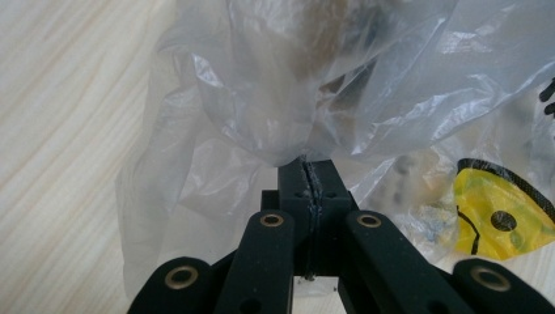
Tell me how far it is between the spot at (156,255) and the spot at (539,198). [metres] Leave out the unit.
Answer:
0.227
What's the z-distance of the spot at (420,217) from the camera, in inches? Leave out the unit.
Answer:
6.8
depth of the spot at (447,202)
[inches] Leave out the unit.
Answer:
6.8
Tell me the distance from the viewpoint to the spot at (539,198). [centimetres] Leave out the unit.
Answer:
16.2
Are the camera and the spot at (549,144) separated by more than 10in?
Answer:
no
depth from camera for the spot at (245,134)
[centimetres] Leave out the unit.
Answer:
15.4
